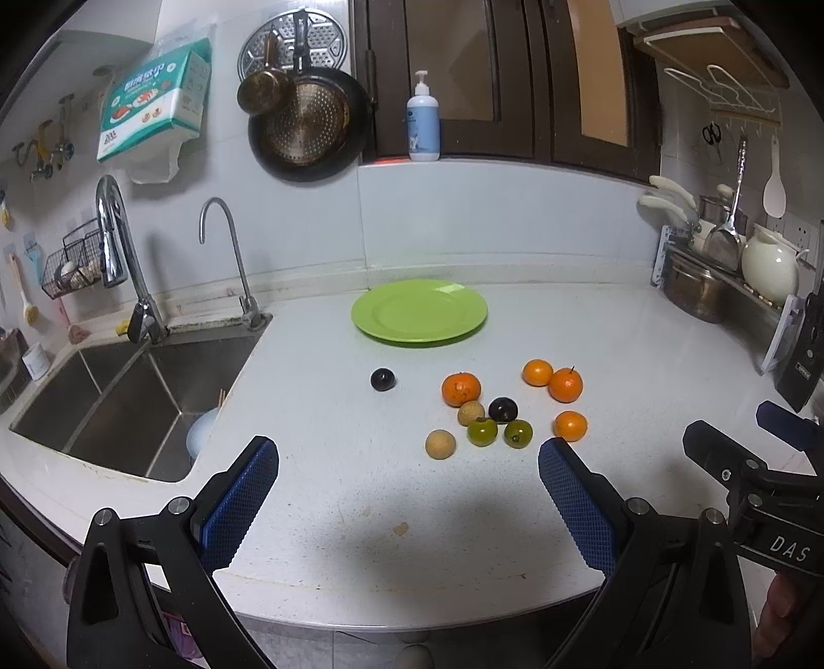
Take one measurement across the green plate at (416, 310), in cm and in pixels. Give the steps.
Real size: about 21.7 cm
Opposite edges: (352, 311), (487, 311)
Size in the image = 487 - 352 = 135 px
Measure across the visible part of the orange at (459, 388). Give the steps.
Real size: about 4.0 cm
Opposite edges: (443, 396), (478, 380)
Size in the image = sqrt((478 - 443)^2 + (396 - 380)^2) = 38 px
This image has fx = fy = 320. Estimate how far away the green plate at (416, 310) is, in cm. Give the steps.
Distance = focal length * real size / size in the image = 320 * 21.7 / 135 = 51.4 cm
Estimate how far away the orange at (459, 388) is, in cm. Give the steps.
Distance = focal length * real size / size in the image = 320 * 4.0 / 38 = 33.7 cm
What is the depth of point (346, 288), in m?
0.617
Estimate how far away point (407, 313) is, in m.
0.519
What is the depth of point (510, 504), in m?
0.235
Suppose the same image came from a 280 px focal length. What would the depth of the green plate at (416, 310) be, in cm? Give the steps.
Distance = focal length * real size / size in the image = 280 * 21.7 / 135 = 45.0 cm
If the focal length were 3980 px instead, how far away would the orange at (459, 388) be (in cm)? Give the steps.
Distance = focal length * real size / size in the image = 3980 * 4.0 / 38 = 418.9 cm
